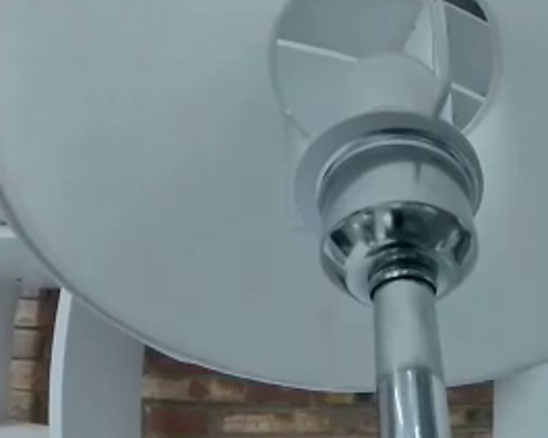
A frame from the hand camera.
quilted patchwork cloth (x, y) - Not visible
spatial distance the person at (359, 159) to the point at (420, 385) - Person not visible
closer: the chrome stem at (410, 414) or the point at (280, 428) - The chrome stem at (410, 414)
distance camera to the point at (503, 403) - 43.0 centimetres
